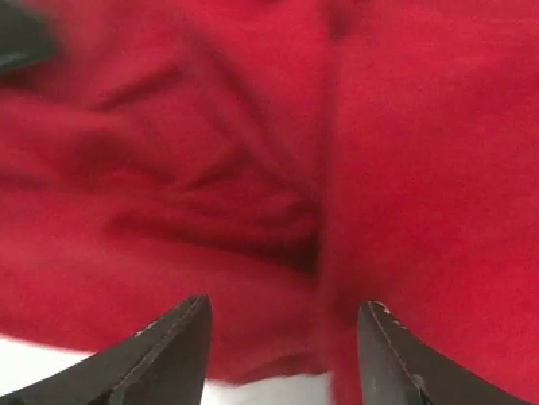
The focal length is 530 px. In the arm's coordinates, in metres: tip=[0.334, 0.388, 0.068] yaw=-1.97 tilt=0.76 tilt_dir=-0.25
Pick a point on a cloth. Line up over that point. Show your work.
Cloth: pixel (462, 126)
Where the gripper would land: (297, 292)
Offset right in the image ≈ 0.051 m
Offset up in the image ≈ 0.054 m
Image right, in the arm's axes = (cos(yaw), sin(yaw)) = (cos(-1.97), sin(-1.97)) = (-0.389, -0.921)
Image up, in the arm's axes = (-sin(yaw), cos(yaw)) = (0.921, -0.389)
Move = offset right × image right + offset up × image up = 0.051 × (-0.389, -0.921) + 0.054 × (0.921, -0.389) = (0.030, -0.068) m
Goal = tip + move = (0.334, 0.388) + (0.030, -0.068) = (0.364, 0.320) m
Distance to move = √(0.030² + (-0.068)²) = 0.074 m
Lined up before moving (within 0.02 m)? 0.074 ≥ 0.02, so no
